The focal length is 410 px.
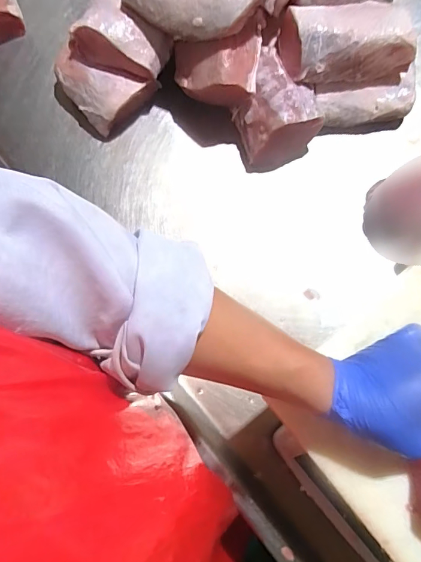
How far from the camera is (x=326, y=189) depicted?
0.656 metres

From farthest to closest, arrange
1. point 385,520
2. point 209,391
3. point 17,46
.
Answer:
1. point 17,46
2. point 209,391
3. point 385,520

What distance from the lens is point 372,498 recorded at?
1.216 ft

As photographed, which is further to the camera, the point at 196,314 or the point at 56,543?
the point at 196,314

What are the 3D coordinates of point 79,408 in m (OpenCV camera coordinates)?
(-0.082, 0.080, 0.259)

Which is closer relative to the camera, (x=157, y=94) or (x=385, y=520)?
(x=385, y=520)

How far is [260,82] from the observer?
0.618m

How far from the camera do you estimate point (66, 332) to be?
28.0 cm

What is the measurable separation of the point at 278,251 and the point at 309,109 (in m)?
0.208

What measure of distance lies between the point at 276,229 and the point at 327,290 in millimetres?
125

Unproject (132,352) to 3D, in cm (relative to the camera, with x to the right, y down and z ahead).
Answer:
(-5.4, 5.1, 28.9)

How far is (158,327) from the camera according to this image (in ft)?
0.934

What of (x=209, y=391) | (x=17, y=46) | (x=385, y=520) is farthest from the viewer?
(x=17, y=46)

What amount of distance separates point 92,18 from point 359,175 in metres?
0.455

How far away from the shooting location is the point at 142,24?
0.613 m

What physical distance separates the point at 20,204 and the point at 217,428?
421 mm

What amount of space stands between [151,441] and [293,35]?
588mm

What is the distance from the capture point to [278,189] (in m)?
0.667

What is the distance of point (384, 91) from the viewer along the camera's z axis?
2.107ft

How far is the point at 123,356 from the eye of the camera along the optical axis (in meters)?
0.291

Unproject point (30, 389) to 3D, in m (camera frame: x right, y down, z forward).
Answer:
(-0.098, 0.060, 0.227)

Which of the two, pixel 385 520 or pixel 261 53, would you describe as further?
pixel 261 53

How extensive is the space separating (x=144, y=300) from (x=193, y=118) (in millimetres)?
528
